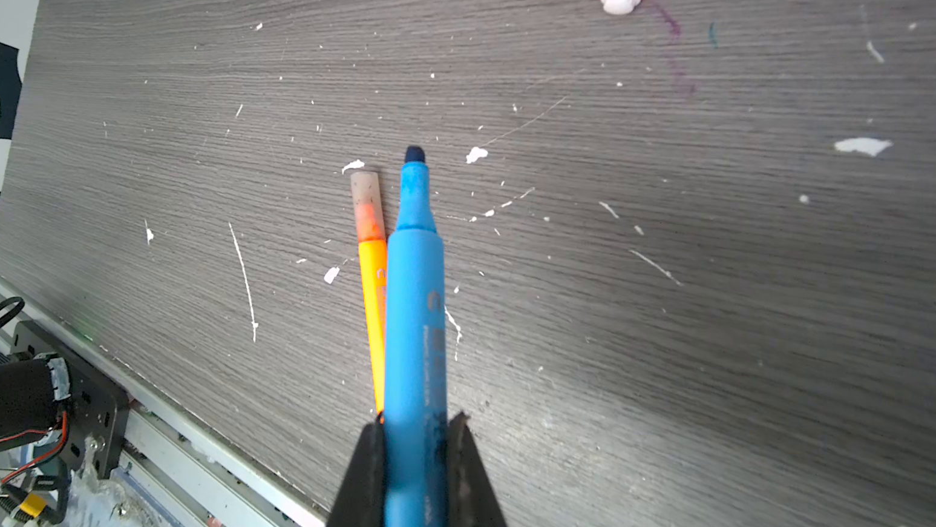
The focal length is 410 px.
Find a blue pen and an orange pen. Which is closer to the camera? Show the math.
Blue pen: at (413, 405), depth ≈ 8.5 cm
Orange pen: at (365, 180), depth ≈ 21.8 cm
Comparison: 8.5 < 21.8
Answer: blue pen
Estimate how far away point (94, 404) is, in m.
0.319
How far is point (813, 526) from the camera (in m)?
0.132
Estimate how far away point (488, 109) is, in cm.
20.1
